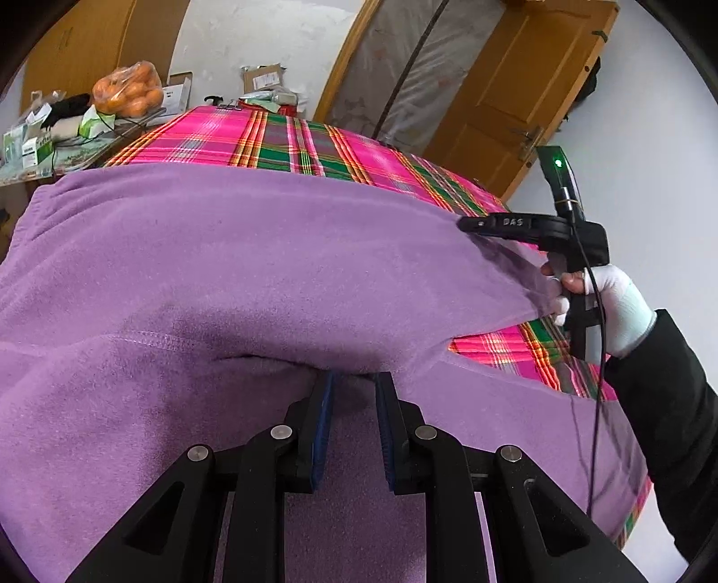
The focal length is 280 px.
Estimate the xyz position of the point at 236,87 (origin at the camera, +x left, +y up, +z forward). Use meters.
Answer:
(0.660, 1.210, 1.042)

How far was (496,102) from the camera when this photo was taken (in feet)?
3.331

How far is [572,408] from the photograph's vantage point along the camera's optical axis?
18.8 centimetres

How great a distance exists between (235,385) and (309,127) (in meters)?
0.470

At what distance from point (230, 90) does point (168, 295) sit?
5.357ft

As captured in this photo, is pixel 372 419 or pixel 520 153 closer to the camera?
pixel 372 419

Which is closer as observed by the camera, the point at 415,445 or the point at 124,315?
the point at 415,445

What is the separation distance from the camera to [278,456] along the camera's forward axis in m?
0.066

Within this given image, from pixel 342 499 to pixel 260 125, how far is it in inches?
18.59

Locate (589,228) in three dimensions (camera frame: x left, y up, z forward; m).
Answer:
(-0.212, 0.073, 0.178)

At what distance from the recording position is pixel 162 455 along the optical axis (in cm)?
7.7

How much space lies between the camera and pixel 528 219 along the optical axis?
0.216m

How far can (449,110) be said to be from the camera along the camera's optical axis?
58.64 inches

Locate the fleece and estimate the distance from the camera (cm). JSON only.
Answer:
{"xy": [251, 251], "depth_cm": 15.9}

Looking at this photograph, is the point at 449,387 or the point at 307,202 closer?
the point at 449,387

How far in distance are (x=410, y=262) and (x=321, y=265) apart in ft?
0.255

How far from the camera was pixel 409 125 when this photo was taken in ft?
5.349

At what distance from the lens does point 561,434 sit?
16.3 centimetres
